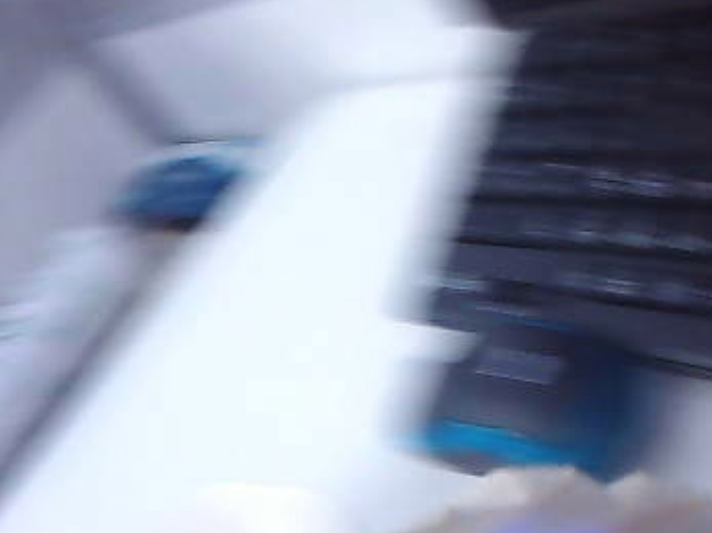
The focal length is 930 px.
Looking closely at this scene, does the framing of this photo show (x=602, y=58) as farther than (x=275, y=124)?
No

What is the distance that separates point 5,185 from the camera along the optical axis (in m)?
0.72

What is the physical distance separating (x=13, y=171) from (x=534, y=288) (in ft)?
1.67

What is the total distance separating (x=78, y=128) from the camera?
2.504 ft

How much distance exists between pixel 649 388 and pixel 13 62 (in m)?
0.60

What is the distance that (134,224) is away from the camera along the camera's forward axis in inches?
30.42

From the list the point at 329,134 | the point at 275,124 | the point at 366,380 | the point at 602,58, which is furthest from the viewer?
the point at 275,124

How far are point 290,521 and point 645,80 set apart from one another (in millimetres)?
218

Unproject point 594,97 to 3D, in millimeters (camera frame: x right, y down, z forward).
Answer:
(92, -65, 365)

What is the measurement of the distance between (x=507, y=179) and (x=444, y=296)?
0.05 m

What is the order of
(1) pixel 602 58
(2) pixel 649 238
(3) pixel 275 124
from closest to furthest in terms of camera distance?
(2) pixel 649 238 → (1) pixel 602 58 → (3) pixel 275 124

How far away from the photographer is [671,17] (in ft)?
1.17

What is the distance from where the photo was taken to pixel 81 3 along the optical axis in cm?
74.8

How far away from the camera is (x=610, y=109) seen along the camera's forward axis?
356 millimetres

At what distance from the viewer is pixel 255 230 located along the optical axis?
1.845ft

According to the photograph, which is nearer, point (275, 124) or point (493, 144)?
point (493, 144)

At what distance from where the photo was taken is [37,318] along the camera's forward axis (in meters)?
0.63

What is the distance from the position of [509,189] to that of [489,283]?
40 mm

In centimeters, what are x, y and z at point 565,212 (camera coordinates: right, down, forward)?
(7.9, -2.0, 35.2)

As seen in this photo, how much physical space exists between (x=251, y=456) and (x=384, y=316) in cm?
8.9

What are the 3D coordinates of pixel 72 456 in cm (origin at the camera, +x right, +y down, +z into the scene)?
(-15.0, 10.1, 49.2)

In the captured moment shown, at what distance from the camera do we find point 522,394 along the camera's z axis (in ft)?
0.96

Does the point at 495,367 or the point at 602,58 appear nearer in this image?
the point at 495,367
